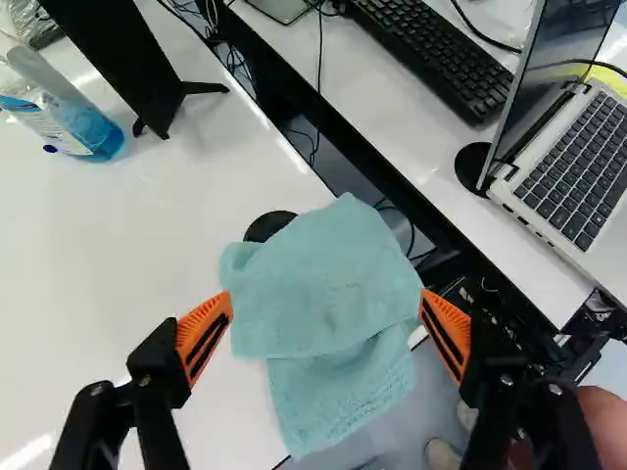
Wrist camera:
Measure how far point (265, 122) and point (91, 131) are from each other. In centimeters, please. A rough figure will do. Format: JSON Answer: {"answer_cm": 22}
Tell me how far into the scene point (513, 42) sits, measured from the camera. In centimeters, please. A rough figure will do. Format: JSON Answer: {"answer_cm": 39}
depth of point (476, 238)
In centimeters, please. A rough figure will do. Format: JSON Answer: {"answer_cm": 29}
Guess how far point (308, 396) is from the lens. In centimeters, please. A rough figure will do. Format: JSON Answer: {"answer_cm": 22}
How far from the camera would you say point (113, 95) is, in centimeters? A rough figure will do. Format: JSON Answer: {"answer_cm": 37}
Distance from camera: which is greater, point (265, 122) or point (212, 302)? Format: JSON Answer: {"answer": "point (265, 122)"}
